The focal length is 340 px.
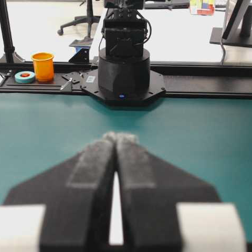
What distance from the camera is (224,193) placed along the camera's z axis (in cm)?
54.6

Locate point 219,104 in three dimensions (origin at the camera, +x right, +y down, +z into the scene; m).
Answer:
(0.220, -0.051, 0.806)

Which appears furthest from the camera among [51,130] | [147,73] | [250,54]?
[250,54]

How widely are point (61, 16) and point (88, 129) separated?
310.6cm

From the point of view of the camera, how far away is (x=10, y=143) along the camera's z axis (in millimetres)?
650

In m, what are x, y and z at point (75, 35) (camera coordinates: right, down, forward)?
(-0.442, -0.795, 3.017)

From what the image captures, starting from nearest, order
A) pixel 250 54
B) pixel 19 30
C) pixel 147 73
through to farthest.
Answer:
1. pixel 147 73
2. pixel 250 54
3. pixel 19 30

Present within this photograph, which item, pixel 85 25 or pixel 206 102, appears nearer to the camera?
pixel 206 102

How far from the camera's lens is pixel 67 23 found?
3318 mm

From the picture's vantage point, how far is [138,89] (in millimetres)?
780

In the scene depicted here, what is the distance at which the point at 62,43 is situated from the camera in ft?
9.089

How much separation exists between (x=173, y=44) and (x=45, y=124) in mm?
639

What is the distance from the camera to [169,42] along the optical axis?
1.212 m

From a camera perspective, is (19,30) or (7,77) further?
(19,30)

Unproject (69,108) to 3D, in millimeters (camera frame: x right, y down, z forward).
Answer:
(-129, -39, 769)

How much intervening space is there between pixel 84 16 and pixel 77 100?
111.82 inches

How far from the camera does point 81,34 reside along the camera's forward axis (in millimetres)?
3058

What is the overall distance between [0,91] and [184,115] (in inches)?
17.52

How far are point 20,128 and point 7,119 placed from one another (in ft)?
0.163

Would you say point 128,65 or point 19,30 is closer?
point 128,65

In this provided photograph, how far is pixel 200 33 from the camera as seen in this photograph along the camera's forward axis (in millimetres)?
1310

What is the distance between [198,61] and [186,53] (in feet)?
0.237

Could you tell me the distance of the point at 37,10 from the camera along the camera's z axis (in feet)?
12.095
